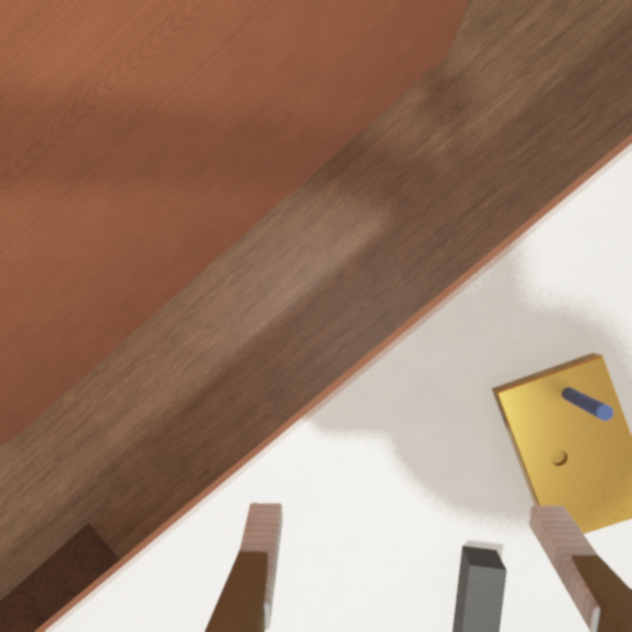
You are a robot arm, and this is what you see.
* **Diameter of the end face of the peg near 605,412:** 5 mm
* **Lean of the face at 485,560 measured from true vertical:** 0 degrees
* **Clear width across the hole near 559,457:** 7 mm
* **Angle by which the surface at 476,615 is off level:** 0 degrees
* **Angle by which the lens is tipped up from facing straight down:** 5 degrees
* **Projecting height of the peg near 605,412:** 31 mm
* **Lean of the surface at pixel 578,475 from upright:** 90 degrees
